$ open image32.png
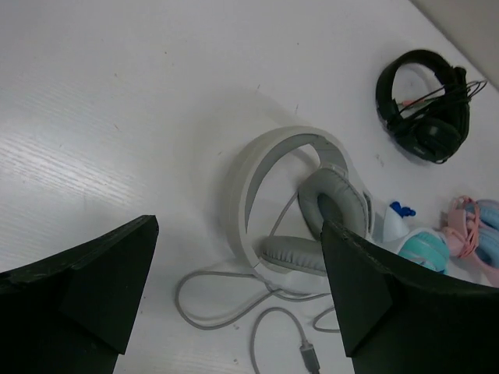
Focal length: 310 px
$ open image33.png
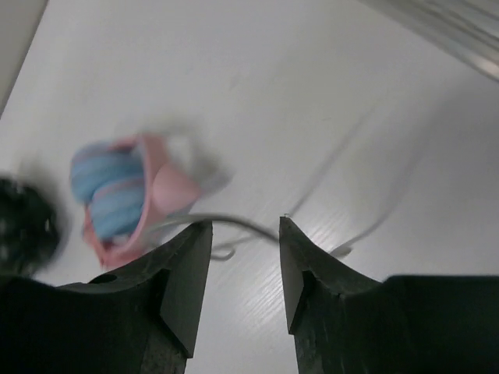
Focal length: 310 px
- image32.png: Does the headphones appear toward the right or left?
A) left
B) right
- B
